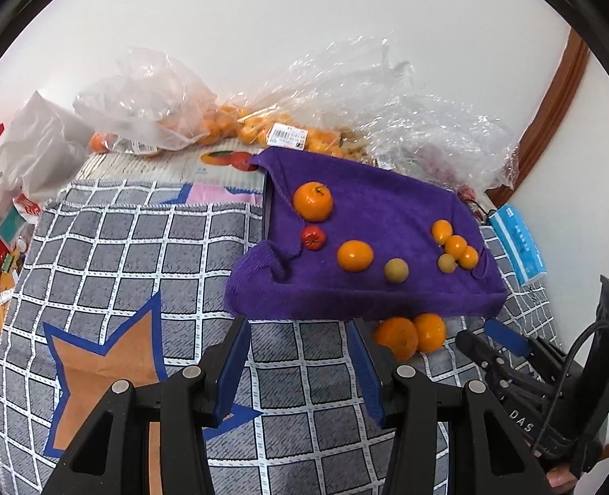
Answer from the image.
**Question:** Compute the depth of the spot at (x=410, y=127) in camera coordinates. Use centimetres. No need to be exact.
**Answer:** 34 cm from the camera.

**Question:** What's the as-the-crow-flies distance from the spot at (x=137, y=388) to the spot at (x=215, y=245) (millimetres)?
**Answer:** About 171 mm.

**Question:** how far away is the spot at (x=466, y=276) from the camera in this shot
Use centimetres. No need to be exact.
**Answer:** Looks like 30 cm.

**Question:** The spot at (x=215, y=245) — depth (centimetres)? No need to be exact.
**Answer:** About 22 cm.

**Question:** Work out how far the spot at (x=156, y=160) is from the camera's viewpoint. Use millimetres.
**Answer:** The camera is 284 mm from the spot at (x=156, y=160).

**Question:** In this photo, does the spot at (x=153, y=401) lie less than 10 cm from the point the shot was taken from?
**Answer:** Yep.

